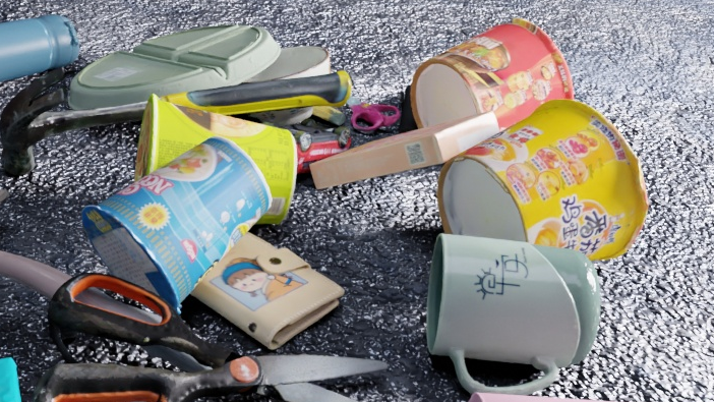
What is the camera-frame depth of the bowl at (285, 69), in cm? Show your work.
Edges: (258, 73), (329, 73)
Actual size parallel to the image plane ≈ 7.4 cm
Size in the image = 329 - 258 = 71 px
Focal length ≈ 930 px
Distance = focal length * actual size / size in the image = 930 * 7.4 / 71 = 96.9 cm
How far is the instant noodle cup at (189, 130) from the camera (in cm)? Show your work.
Edges: (139, 140), (295, 182)
Actual size parallel to the image plane ≈ 13.4 cm
Size in the image = sqrt((295 - 139)^2 + (182 - 140)^2) = 162 px
Distance = focal length * actual size / size in the image = 930 * 13.4 / 162 = 76.9 cm
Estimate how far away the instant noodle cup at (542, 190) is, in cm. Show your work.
Edges: (437, 187), (646, 187)
Actual size parallel to the image plane ≈ 16.6 cm
Size in the image = 646 - 437 = 209 px
Distance = focal length * actual size / size in the image = 930 * 16.6 / 209 = 73.9 cm
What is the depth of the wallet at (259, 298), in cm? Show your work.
Edges: (223, 256), (317, 321)
Actual size parallel to the image plane ≈ 8.5 cm
Size in the image = sqrt((317 - 223)^2 + (321 - 256)^2) = 114 px
Distance = focal length * actual size / size in the image = 930 * 8.5 / 114 = 69.3 cm
